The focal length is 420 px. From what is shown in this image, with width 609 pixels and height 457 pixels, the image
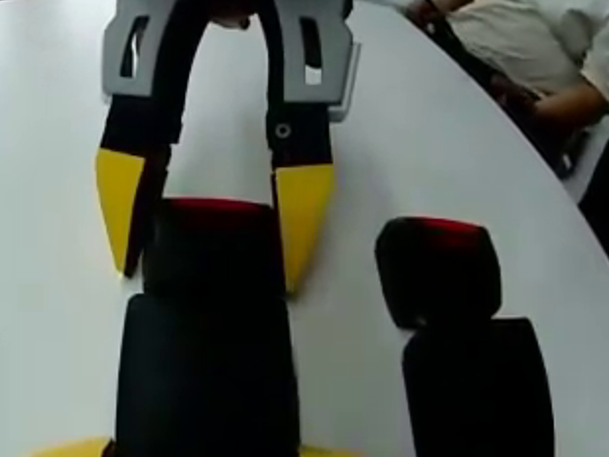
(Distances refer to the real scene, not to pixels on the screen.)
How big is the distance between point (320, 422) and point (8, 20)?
1.781 ft

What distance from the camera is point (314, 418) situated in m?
0.135

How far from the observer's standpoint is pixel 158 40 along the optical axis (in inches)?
5.82

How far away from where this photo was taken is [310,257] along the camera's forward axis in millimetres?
188

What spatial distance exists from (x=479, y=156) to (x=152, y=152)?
242 millimetres

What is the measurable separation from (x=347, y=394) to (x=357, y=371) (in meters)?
0.011

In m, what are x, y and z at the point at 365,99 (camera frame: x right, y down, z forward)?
(0.051, -0.100, 0.315)

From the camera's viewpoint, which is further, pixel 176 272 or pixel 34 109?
pixel 34 109

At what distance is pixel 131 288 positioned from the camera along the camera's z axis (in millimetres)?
155

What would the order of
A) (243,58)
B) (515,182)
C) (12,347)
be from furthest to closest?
1. (243,58)
2. (515,182)
3. (12,347)

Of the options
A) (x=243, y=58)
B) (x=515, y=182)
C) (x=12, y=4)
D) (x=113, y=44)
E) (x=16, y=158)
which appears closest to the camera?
(x=113, y=44)

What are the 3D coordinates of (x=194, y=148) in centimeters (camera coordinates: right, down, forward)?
(-6.1, -4.6, 22.9)

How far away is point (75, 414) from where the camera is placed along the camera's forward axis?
0.114 meters

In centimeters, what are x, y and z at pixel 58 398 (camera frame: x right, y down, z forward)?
(-8.2, 5.9, 11.6)

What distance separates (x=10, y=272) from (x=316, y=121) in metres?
0.141

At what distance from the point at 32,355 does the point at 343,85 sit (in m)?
0.154

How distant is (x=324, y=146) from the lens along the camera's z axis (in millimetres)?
150

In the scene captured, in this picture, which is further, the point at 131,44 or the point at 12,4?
the point at 12,4

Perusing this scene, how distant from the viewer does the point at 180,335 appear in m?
0.114

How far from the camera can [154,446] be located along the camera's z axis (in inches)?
3.40

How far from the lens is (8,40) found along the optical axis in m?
0.325

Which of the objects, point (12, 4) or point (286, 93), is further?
point (12, 4)

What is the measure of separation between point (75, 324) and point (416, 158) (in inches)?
8.81
